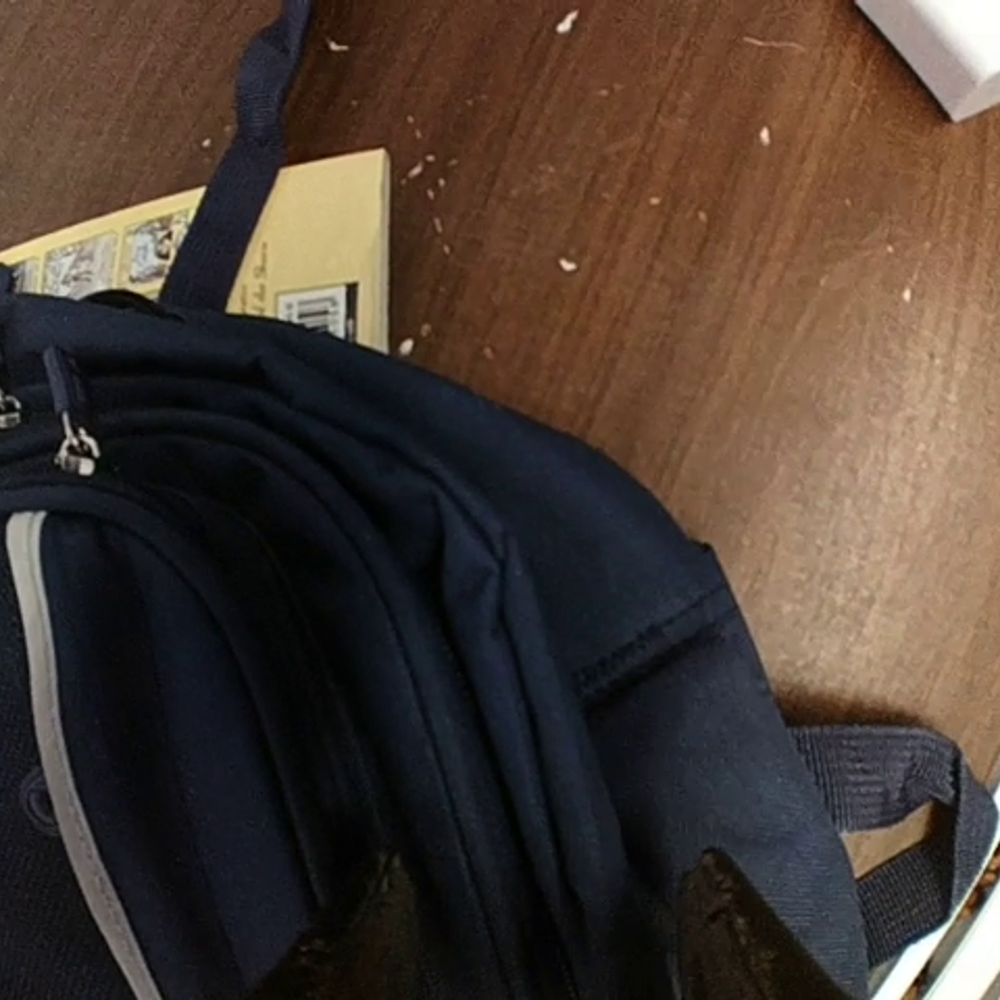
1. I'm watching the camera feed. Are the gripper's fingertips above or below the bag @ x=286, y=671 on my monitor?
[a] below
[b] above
a
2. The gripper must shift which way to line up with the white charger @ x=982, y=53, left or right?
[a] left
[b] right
b
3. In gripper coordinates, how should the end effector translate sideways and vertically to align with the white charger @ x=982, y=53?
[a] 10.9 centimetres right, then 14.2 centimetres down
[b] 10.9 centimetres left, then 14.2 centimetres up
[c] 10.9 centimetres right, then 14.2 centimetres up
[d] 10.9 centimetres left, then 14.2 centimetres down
c
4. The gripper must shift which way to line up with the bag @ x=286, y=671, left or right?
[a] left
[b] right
a
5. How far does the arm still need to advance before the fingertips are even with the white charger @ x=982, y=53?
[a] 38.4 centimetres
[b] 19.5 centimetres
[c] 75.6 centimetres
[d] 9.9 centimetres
d
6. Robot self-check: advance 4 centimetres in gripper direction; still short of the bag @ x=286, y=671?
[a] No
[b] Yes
a
